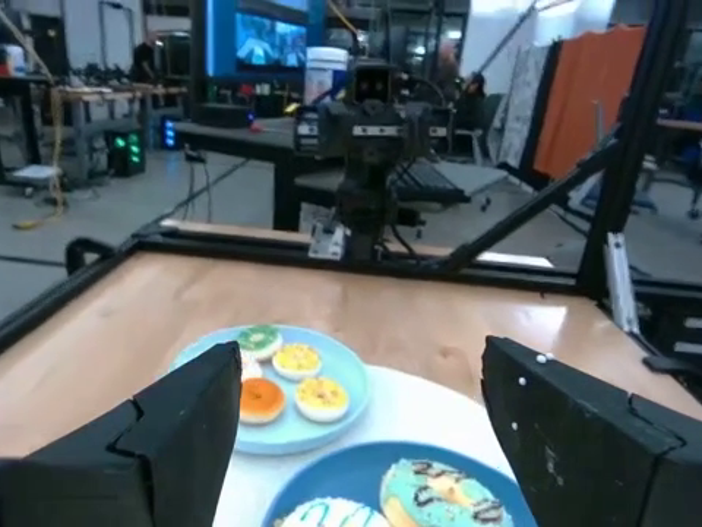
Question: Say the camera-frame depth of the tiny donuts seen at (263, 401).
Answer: around 40.9 cm

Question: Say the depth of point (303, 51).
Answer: around 155.7 cm

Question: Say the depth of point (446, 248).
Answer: around 86.4 cm

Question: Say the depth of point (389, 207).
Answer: around 73.2 cm

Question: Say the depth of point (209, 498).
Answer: around 8.1 cm

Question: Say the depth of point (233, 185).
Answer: around 417.6 cm

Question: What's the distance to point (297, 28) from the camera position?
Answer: around 149.2 cm

